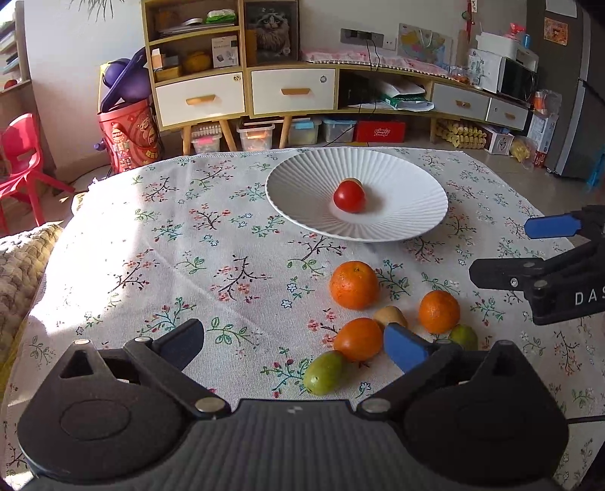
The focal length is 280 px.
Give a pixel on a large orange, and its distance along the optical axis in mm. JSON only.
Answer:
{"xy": [353, 284], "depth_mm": 217}

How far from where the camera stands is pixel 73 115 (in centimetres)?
100.2

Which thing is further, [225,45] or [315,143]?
[315,143]

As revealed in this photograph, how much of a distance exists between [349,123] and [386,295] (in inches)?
48.56

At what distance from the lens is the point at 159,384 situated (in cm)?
6.7

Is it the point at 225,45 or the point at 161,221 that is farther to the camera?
the point at 225,45

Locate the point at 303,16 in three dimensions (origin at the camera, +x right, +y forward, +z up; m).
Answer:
(0.044, 0.993, 1.177)

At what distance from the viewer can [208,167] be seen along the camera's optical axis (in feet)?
1.358

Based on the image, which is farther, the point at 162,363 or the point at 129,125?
the point at 129,125

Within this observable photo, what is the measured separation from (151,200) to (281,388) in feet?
1.012

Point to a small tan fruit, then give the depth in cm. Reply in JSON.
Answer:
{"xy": [389, 315], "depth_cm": 20.5}

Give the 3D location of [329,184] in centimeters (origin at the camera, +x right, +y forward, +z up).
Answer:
(4.5, 35.9, 9.7)

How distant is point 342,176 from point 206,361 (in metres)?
0.286

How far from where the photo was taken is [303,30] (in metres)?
1.048

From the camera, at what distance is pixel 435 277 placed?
0.261 m

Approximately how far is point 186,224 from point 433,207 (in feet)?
0.937

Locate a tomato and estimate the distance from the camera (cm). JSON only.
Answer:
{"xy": [350, 196], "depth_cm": 31.1}

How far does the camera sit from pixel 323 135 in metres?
1.318

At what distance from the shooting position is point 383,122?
4.170ft

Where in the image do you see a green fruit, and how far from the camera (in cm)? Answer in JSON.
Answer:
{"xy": [323, 372], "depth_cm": 17.1}

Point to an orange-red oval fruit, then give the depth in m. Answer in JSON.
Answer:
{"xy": [357, 339], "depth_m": 0.190}

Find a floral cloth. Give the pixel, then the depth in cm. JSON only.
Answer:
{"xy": [226, 264], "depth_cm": 26.9}

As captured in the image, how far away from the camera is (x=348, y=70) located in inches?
42.56
